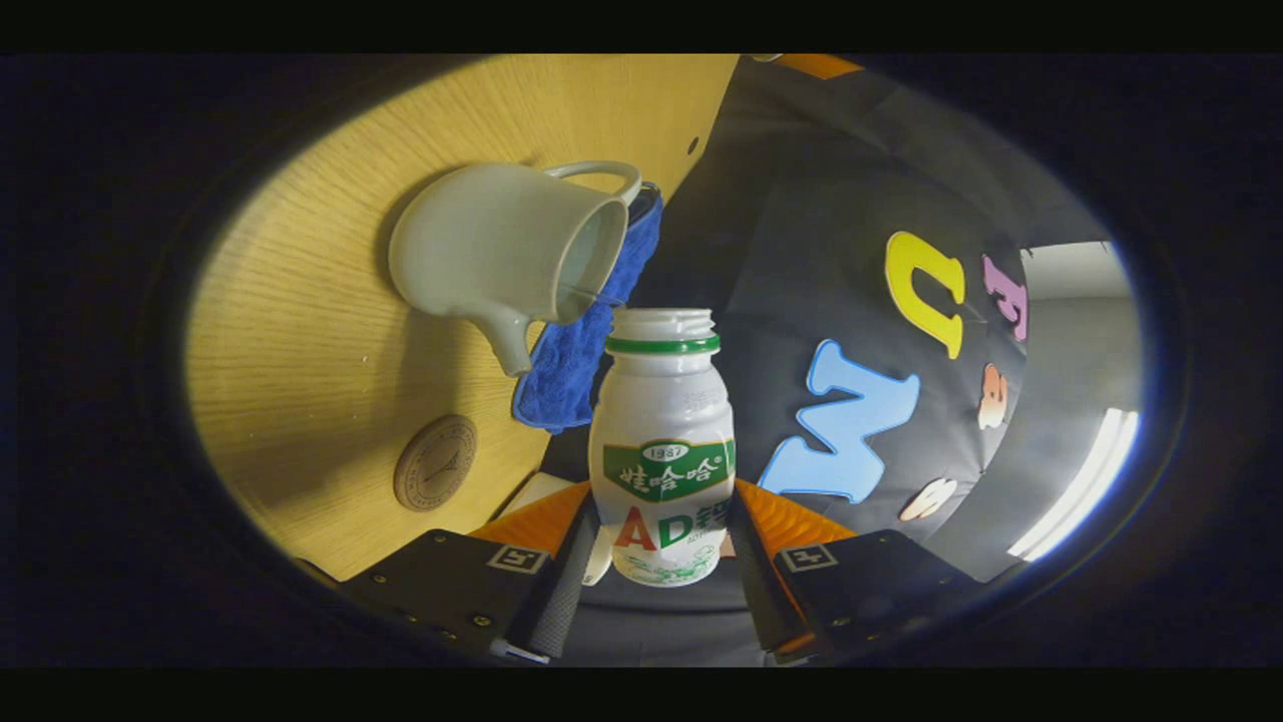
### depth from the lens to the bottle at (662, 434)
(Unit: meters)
0.097 m from the camera.

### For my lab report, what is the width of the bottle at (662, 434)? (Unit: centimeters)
Probably around 5.4 cm.

